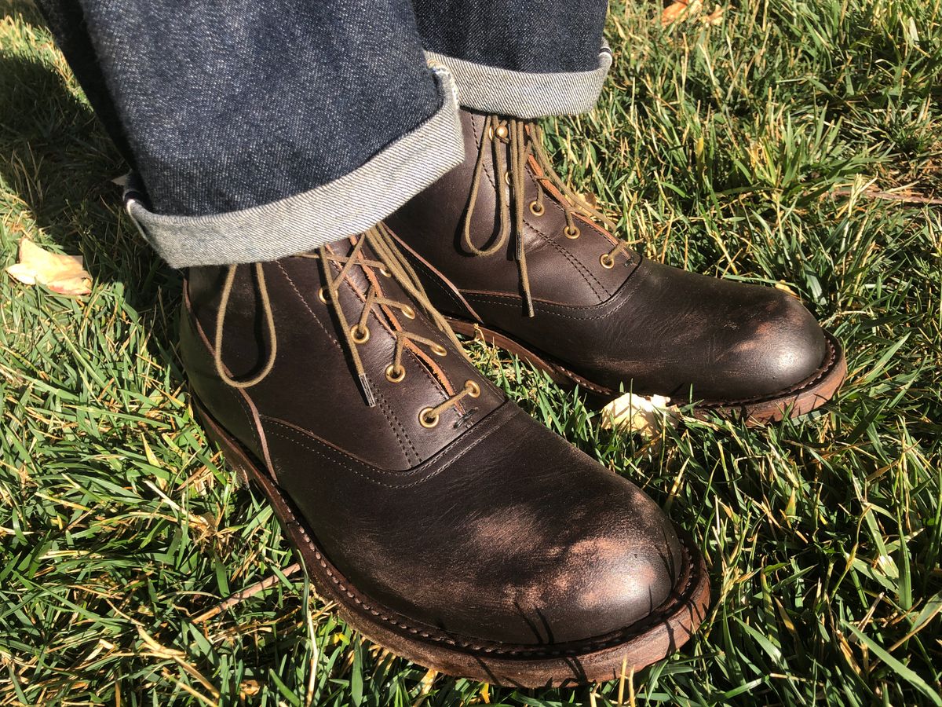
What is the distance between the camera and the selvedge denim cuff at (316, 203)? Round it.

46 centimeters, roughly.

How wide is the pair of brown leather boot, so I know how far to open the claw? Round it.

It measures about 28 centimeters.

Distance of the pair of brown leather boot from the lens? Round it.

51 centimeters or so.

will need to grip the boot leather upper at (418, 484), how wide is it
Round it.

I'd put it at 12 centimeters.

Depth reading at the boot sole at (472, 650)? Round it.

I'd say 48 centimeters.

